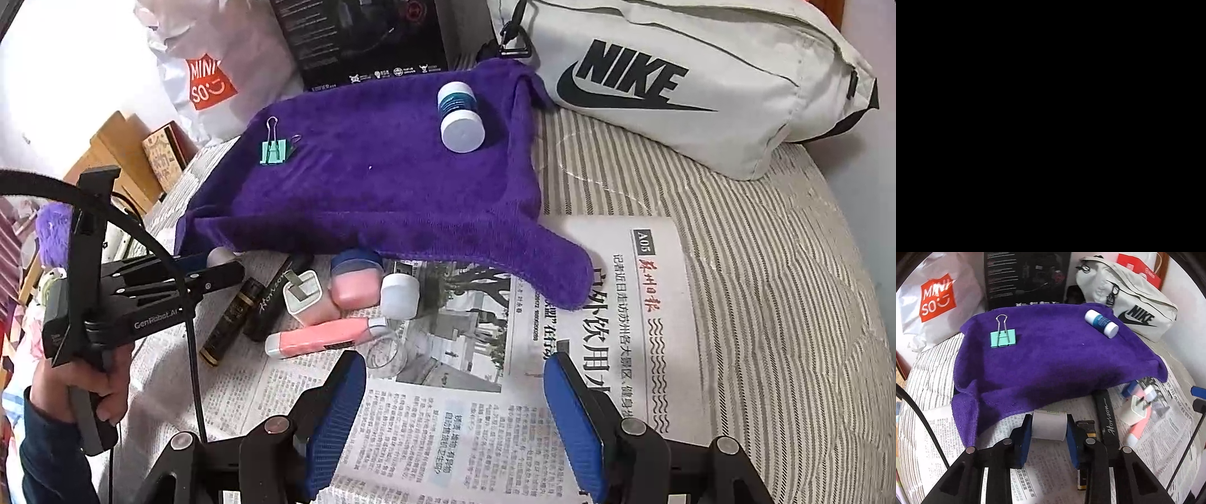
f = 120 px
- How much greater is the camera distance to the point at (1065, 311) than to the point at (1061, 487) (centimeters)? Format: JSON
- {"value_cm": 17.3}
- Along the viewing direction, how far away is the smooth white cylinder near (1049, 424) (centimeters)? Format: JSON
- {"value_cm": 9.8}
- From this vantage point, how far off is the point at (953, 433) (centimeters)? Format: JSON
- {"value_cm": 10.2}
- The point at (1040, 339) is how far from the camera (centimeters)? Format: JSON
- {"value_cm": 20.8}
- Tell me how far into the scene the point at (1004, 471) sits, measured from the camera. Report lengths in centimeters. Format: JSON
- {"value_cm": 4.6}
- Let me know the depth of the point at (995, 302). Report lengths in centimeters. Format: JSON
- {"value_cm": 24.6}
